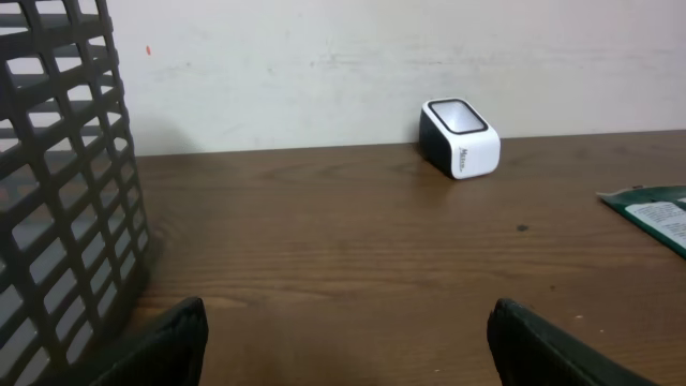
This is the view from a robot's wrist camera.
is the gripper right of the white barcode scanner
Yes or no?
no
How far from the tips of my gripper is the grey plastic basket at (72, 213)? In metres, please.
0.198 meters
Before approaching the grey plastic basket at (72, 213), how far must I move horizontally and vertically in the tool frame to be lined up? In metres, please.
left: 0.163 meters, then down: 0.030 meters
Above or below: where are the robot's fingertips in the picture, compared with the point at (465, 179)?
below
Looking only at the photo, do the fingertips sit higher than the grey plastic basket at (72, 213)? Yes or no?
no
